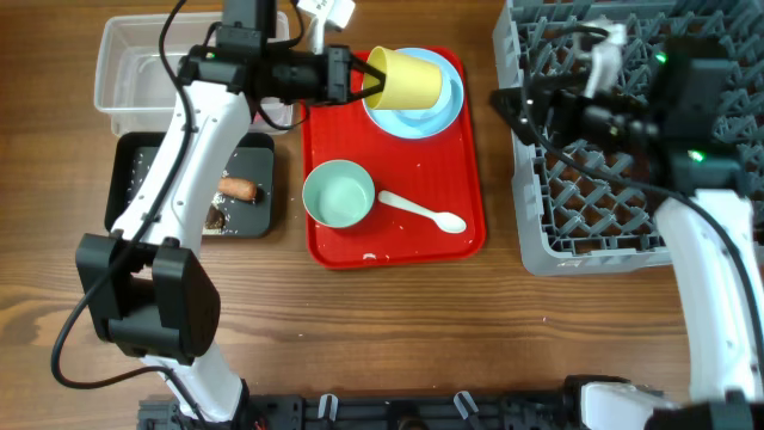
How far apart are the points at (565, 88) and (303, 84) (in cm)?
29.4
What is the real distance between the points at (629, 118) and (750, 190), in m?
0.14
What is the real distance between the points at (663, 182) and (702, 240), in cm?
6.6
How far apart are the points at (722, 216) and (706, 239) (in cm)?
2.7
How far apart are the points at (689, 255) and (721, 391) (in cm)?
11.4
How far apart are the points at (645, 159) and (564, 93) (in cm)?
11.8
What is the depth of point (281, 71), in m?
0.63
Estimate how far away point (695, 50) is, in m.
0.49
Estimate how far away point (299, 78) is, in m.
0.64
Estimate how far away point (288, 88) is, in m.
0.64
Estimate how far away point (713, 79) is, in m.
0.49
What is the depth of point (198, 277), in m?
0.46
